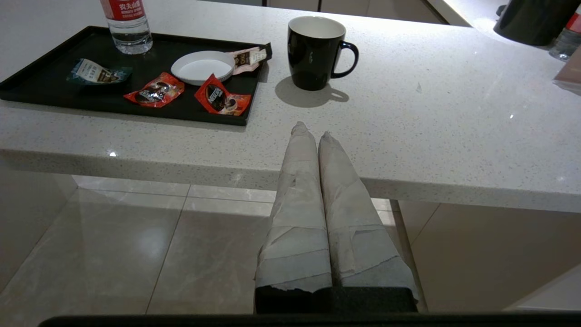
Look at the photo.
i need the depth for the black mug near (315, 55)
43.2 cm
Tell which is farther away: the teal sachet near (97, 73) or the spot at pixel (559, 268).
the spot at pixel (559, 268)
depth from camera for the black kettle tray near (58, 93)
41.5 cm
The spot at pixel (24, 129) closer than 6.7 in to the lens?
no
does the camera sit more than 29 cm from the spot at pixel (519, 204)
yes
